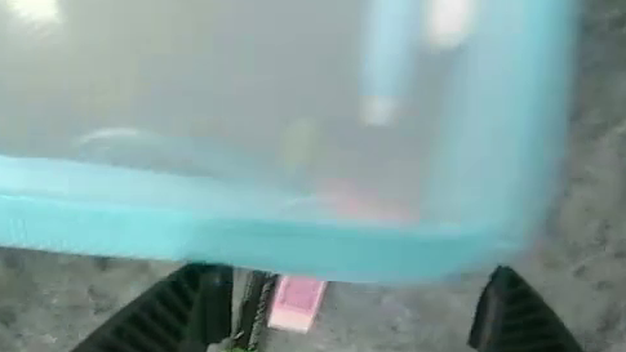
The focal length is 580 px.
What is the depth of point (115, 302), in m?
0.232
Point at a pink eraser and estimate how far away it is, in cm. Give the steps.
Position in the image: (298, 294)
Edge pixels: (275, 297), (317, 309)
Span in pixels = sqrt((317 - 275)^2 + (309 - 297)^2) = 44 px
Actual span ≈ 1.7 cm
Depth = focal length * actual span / span in pixels = 580 * 1.7 / 44 = 22.4 cm
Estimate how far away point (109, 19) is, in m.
0.159
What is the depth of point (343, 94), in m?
0.168
